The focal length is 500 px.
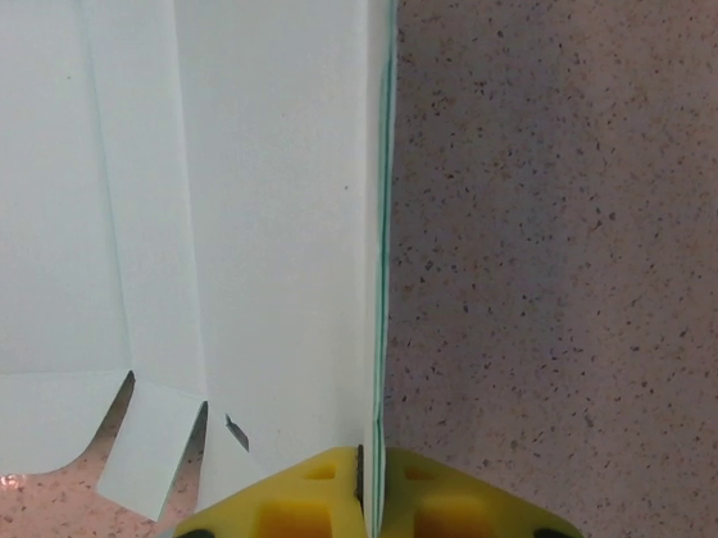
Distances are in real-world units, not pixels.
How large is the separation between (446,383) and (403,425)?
0.096ft

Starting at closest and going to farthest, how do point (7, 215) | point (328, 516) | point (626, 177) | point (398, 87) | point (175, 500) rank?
point (328, 516), point (7, 215), point (175, 500), point (398, 87), point (626, 177)

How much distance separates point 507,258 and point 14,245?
0.213 metres

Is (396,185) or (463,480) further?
(396,185)

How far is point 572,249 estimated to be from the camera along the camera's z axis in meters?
0.258

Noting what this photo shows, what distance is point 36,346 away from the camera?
0.637ft

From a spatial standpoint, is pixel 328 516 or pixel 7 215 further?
pixel 7 215

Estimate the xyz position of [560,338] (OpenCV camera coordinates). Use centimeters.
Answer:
(10.4, 3.6, 25.5)

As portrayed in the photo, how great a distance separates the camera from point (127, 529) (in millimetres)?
209

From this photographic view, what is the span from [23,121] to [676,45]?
317 mm

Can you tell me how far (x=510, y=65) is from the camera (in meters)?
0.253

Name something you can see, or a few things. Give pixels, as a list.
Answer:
- paper box (210, 206)

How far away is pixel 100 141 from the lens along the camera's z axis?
7.54 inches

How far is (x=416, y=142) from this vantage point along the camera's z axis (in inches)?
9.51

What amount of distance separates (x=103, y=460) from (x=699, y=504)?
30.9cm

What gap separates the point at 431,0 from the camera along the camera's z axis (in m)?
0.245

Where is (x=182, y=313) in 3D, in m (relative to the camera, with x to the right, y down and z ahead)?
(-0.069, 0.017, 0.195)

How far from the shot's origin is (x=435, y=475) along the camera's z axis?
2.97 inches
